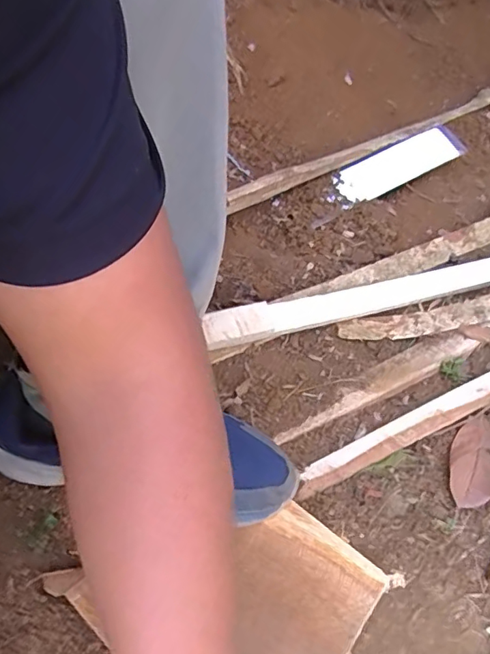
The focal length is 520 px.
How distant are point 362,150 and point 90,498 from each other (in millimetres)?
729

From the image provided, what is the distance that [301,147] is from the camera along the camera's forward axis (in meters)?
0.828

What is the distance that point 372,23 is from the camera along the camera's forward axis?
0.997 m

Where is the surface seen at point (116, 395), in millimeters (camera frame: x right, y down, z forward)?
(-57, 31, 236)

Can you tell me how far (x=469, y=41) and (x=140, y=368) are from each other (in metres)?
1.155

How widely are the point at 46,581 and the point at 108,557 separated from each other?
10.04 inches

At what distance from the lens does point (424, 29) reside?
1.044 metres

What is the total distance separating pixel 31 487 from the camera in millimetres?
504

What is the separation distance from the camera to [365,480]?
53.4 cm

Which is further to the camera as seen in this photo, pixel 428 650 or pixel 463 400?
pixel 463 400

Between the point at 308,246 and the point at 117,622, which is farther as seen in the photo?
the point at 308,246

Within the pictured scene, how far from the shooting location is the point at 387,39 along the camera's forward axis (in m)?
0.993

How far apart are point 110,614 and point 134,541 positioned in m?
0.038

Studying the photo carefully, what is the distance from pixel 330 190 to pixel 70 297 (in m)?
0.638

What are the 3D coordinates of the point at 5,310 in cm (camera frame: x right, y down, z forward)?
(-10.0, -0.7, 22.7)

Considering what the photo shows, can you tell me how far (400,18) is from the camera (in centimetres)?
103.3

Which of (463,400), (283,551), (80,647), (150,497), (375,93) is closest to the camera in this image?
(150,497)

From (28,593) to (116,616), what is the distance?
25.1cm

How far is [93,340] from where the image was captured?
0.741 ft

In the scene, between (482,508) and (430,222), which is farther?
(430,222)

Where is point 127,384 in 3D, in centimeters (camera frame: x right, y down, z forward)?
(-5.1, 2.6, 23.5)

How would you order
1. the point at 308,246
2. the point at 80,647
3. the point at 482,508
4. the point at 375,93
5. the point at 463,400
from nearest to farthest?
1. the point at 80,647
2. the point at 482,508
3. the point at 463,400
4. the point at 308,246
5. the point at 375,93

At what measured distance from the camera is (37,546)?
0.474 m
